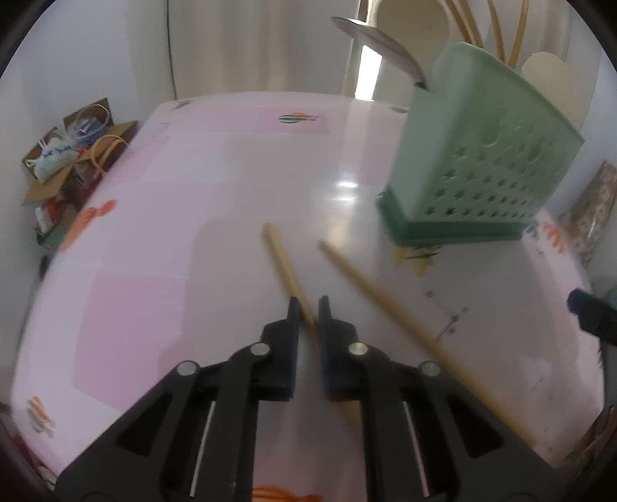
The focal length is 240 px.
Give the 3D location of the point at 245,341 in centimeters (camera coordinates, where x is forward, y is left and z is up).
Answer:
(11.7, 3.5, -5.1)

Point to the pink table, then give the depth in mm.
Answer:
[174,216], 164 mm

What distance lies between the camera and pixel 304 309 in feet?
0.43

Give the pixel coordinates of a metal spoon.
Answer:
[382, 46]

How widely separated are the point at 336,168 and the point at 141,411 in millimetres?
227

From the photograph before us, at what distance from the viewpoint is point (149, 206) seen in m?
0.17

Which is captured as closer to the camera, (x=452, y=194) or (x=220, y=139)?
(x=452, y=194)

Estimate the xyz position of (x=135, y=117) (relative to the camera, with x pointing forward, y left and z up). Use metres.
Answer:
(0.656, 0.705, 0.517)

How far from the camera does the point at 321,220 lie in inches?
6.89

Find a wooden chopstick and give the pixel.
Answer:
(287, 267)

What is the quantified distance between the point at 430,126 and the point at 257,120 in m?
0.24

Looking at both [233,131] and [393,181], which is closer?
[393,181]

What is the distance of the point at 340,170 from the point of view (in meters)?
0.22

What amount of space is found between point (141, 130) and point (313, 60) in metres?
0.81

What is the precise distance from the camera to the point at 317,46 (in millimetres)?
708

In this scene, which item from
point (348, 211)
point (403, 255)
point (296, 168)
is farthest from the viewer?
point (296, 168)

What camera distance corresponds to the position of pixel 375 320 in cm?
13.0

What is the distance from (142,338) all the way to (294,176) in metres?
0.17

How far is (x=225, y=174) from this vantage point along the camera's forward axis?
0.655ft

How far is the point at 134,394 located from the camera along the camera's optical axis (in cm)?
8.5
